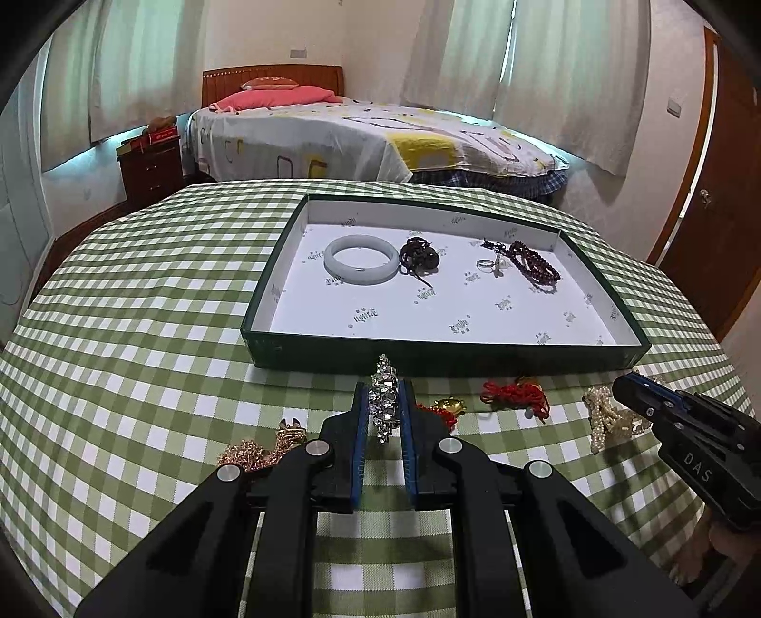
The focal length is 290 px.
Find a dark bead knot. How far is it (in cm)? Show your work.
Pixel: (419, 255)
Edges: (405, 243), (431, 271)
Span in pixels = √((431 − 405)² + (271 − 243)²) = 38 px
True span ≈ 3.6 cm
Depth = focal length × true span ÷ span in pixels = 290 × 3.6 ÷ 38 = 27.5 cm
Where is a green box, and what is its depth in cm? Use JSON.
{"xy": [428, 354], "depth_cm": 16.4}
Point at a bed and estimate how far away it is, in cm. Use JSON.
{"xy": [371, 138], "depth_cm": 52.1}
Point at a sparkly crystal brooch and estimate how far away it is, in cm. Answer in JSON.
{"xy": [383, 404], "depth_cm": 11.8}
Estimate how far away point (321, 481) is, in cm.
6.6
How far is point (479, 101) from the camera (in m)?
1.402
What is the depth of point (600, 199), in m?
1.263
